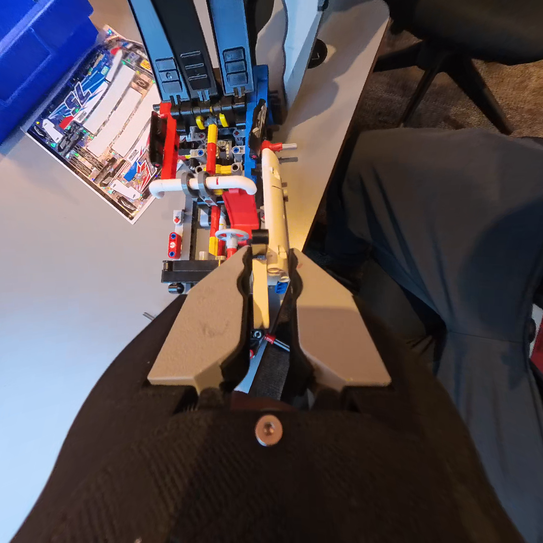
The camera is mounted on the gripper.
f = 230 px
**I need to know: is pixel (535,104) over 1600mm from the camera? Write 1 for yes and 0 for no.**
0

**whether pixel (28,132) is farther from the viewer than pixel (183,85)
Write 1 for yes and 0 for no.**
1

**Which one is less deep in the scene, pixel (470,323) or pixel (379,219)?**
pixel (470,323)

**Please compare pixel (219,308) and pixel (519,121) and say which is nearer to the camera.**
pixel (219,308)

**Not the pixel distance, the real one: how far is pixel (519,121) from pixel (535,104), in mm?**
86mm

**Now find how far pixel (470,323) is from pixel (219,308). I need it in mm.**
334mm

